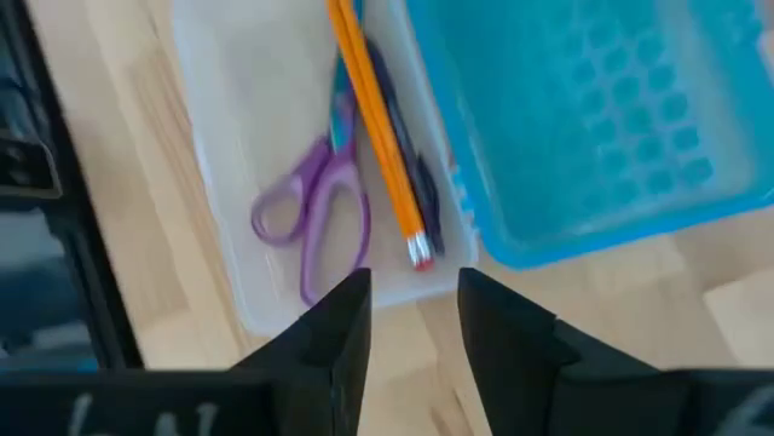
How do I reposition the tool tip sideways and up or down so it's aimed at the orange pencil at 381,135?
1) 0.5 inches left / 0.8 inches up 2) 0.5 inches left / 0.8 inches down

1

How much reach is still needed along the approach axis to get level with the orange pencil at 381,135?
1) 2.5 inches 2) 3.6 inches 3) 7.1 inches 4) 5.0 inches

4

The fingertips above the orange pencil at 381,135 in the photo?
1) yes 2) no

2

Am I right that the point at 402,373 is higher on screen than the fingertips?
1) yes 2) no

2

